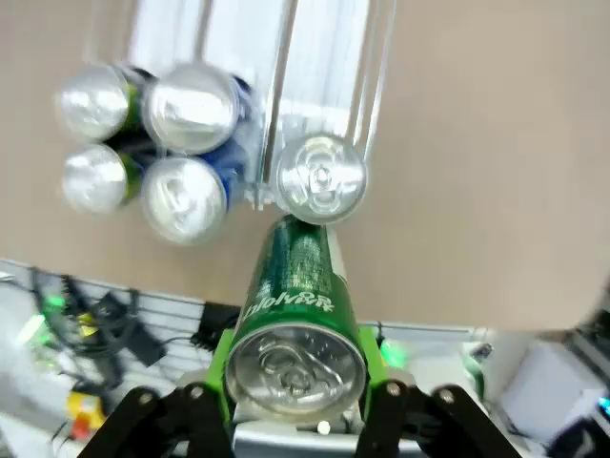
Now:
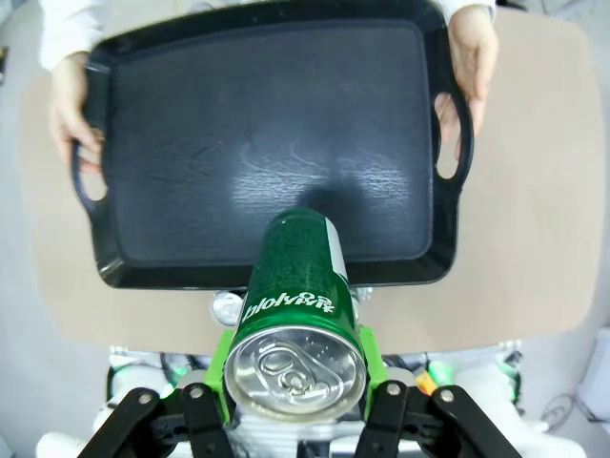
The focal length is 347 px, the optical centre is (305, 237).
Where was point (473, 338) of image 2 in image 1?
[464, 316]
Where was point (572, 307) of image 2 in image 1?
[577, 302]
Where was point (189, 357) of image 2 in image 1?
[66, 280]
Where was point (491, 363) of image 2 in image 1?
[455, 353]
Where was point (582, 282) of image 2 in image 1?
[594, 274]
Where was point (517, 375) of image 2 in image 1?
[479, 374]
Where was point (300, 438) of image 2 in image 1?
hidden
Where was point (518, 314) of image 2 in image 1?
[523, 295]
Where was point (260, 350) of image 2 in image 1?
moved
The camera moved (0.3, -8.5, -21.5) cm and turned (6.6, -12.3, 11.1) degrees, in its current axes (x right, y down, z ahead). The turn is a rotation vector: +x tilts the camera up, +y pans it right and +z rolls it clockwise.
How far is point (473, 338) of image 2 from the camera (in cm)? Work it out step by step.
Match in image 1: (464, 316)
Lens distortion: too large to triangulate
Depth ≈ 55.5 cm
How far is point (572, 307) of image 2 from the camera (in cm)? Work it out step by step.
Match in image 1: (577, 302)
Lens distortion: too large to triangulate
Depth ≈ 52.4 cm
